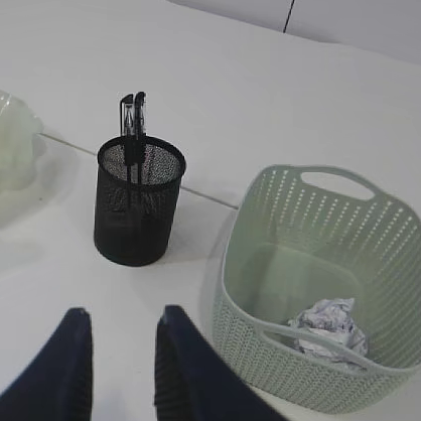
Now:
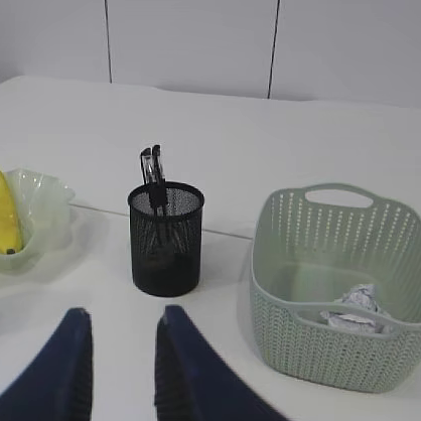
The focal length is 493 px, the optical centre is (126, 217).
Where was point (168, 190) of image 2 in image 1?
[147, 148]
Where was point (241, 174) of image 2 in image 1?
[236, 124]
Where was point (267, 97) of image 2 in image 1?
[283, 31]
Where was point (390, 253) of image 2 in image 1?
[379, 253]
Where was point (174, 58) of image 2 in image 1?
out of view
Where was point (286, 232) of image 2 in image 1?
[271, 210]
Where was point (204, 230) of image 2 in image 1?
[183, 189]
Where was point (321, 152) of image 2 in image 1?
[328, 110]
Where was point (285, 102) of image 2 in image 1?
[301, 40]
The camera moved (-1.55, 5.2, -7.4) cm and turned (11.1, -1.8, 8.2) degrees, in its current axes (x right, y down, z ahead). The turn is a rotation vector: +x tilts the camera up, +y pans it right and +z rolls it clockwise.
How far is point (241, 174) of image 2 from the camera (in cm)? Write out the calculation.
In image 1: (236, 124)
Lens distortion: small
Corrected for the turn = (236, 124) rotated by (-11.1, 1.8, -8.2) degrees = (242, 204)
Parallax in y = 204 − 174 = 30 px
Pixels from centre = 204 − 217 = -13 px
Depth = (focal length × move down − pixels from centre × move ahead) / parallax = (493 × 5.2 − (-13) × (-7.4)) / 30 = (2563.6 − 96.2) / 30 = 2467.4 / 30 = 82.2 cm
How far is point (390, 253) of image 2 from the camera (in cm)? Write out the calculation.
In image 1: (379, 253)
Lens distortion: small
Corrected for the turn = (379, 253) rotated by (-11.1, 1.8, -8.2) degrees = (416, 313)
Parallax in y = 313 − 253 = 60 px
Pixels from centre = 313 − 217 = 96 px
Depth = (focal length × move down − pixels from centre × move ahead) / parallax = (493 × 5.2 − 96 × (-7.4)) / 60 = (2563.6 − (-710.4)) / 60 = 3274 / 60 = 54.6 cm
